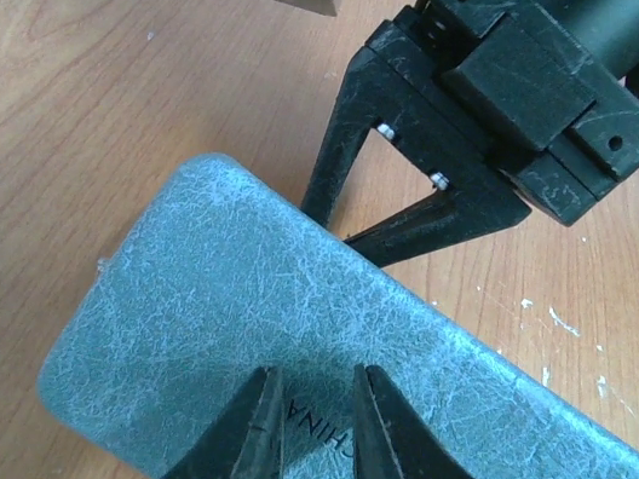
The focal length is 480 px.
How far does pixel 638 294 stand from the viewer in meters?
0.273

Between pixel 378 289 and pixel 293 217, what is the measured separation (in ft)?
0.081

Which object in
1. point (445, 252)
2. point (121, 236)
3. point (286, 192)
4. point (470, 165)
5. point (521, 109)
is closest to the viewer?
point (521, 109)

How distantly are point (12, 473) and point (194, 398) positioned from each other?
2.28 inches

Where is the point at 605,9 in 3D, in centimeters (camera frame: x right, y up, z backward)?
(6.8, 5.5, -11.1)

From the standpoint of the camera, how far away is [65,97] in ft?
0.537

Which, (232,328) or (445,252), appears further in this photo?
(445,252)

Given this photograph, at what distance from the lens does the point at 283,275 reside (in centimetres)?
10.4

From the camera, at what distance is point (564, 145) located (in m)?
0.107

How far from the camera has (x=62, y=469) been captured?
12.2 cm

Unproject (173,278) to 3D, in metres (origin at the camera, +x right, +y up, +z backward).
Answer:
(-0.031, -0.008, -0.102)

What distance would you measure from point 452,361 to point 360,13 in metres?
0.223

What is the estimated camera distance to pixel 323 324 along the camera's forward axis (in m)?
0.104

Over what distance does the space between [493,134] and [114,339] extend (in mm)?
104

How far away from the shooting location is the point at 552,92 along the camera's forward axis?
0.327 ft

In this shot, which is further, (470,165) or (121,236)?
(121,236)

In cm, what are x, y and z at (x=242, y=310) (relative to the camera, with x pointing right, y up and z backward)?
(-1.7, -1.5, -10.2)

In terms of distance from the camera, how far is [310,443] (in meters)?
0.103

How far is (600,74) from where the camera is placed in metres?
0.097

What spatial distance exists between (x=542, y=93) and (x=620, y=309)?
21.0 cm

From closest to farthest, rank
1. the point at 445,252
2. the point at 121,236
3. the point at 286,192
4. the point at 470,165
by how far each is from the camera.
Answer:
1. the point at 470,165
2. the point at 121,236
3. the point at 286,192
4. the point at 445,252

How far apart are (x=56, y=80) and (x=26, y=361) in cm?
9.8

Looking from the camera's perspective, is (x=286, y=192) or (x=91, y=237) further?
(x=286, y=192)
